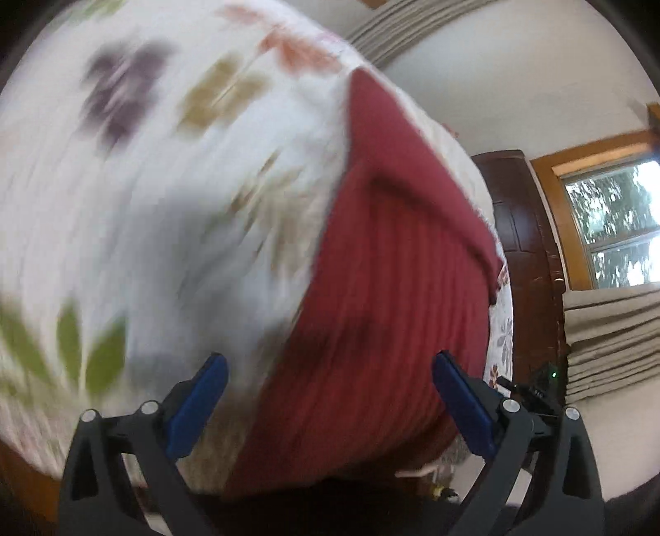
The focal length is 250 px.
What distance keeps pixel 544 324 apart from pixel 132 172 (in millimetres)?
1380

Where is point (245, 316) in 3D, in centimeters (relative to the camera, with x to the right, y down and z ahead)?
(-4.3, 1.9, 12.4)

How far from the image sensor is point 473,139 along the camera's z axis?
1590 millimetres

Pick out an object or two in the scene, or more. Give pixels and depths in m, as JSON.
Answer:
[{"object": "floral-printed sheet", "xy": [173, 214], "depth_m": 0.102}]

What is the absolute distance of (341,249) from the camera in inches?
6.48

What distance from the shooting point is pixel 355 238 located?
0.173 m

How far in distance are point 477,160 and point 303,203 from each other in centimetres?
177.0

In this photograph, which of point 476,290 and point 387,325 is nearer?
point 387,325

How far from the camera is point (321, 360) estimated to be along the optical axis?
0.483 ft

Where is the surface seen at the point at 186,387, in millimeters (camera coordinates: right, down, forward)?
(-50, 38, 73)

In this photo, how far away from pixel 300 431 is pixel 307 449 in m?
0.019

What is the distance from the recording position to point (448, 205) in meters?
0.257

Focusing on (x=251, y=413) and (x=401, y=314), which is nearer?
(x=251, y=413)

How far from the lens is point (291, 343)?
0.454 feet

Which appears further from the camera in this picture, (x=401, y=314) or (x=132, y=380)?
(x=401, y=314)

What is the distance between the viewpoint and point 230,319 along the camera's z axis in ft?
0.391

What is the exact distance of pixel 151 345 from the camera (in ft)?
0.300

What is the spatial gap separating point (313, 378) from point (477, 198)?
1.226 meters
